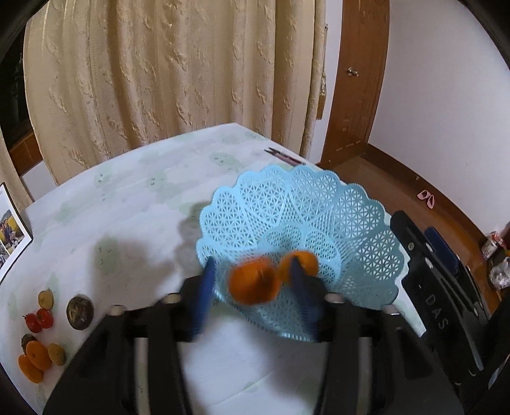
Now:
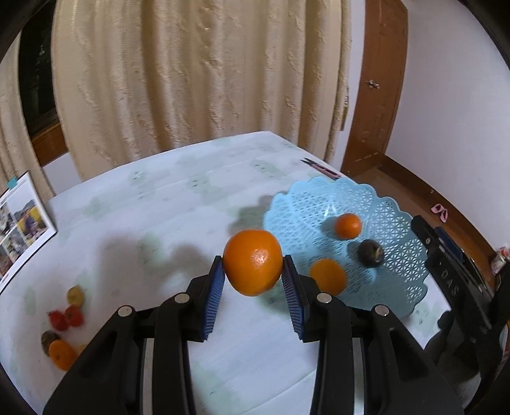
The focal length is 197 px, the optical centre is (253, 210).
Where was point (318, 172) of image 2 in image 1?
[281, 161]
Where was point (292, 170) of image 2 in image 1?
[252, 161]
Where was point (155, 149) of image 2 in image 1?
[126, 149]
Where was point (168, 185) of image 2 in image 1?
[128, 185]
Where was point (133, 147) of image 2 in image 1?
[102, 149]
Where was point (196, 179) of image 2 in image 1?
[154, 177]
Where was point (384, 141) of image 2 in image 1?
[366, 129]
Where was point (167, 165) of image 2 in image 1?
[130, 165]
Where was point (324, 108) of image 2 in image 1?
[299, 97]
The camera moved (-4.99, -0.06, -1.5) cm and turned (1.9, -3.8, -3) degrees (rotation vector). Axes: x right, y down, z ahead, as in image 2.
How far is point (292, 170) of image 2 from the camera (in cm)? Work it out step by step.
In image 1: (252, 161)
Lens distortion: small
Corrected for the turn = (252, 161) rotated by (-1.9, 3.8, 3) degrees = (267, 168)
Parallax in x = 267 - 292 = -25 px
Pixels from centre = 267 - 253 = 14 px
Depth = (focal length * move right - pixels from centre * move ahead) / parallax = (197 * (-4.99) - 14 * (-1.5)) / (-25) = (-983.03 - (-21)) / (-25) = -962.03 / (-25) = 38.5 cm
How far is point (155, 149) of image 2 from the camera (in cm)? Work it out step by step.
In image 1: (126, 149)
Lens distortion: too large to triangulate
Depth by eye: about 63.5 cm
